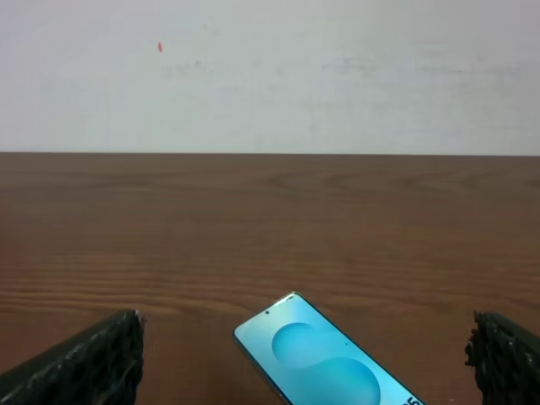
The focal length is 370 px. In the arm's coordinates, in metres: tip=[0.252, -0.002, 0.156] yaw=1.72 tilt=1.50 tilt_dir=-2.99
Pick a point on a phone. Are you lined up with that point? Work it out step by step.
Phone: at (322, 372)
Spot straight below the gripper: below the picture
Offset right in the picture ≈ 0.015 m
Offset up in the picture ≈ 0.099 m
Picture right, in the arm's axes = (cos(yaw), sin(yaw)) = (cos(1.72), sin(1.72)) = (-0.149, 0.989)
Picture up, in the arm's axes = (-sin(yaw), cos(yaw)) = (-0.989, -0.149)
Move = offset right · picture right + offset up · picture up = 0.015 · (-0.149, 0.989) + 0.099 · (-0.989, -0.149) = (-0.100, 0.000) m
New position = tip + move = (0.252, -0.002) + (-0.100, 0.000) = (0.152, -0.002) m
Length of the move = √((-0.100)² + 0.000²) = 0.100 m
Lined up (within 0.02 m)? 0.100 ≥ 0.02, so no
